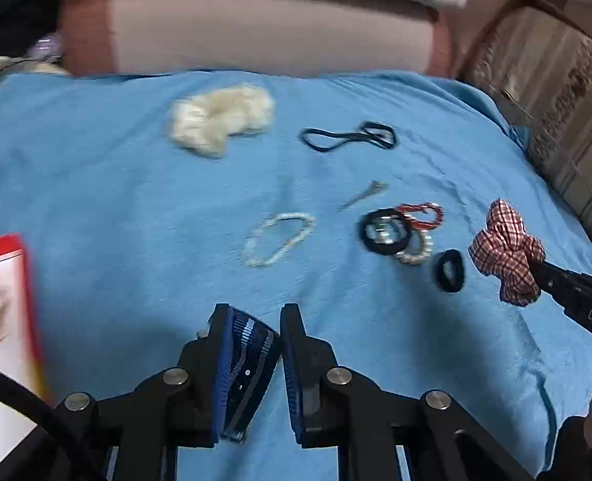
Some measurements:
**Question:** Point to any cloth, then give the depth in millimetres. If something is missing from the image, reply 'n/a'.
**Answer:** x=102, y=173, 290 mm

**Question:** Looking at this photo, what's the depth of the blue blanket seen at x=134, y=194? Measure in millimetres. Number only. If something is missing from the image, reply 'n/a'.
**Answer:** 283

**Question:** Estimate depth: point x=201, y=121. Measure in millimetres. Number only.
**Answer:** 329

